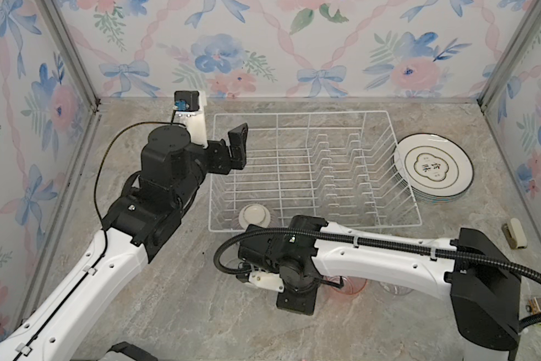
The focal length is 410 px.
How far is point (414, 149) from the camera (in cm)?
108.2
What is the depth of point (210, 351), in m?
0.801
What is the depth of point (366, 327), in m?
0.831
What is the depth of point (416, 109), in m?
1.210
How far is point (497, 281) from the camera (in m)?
0.498
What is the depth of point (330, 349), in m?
0.807
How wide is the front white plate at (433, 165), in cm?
19.4
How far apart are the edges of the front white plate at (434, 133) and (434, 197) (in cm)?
18.9
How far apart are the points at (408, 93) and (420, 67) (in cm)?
10.6
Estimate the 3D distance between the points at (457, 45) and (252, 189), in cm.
67.9
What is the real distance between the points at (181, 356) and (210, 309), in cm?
10.1
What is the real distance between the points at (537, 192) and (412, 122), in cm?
35.5
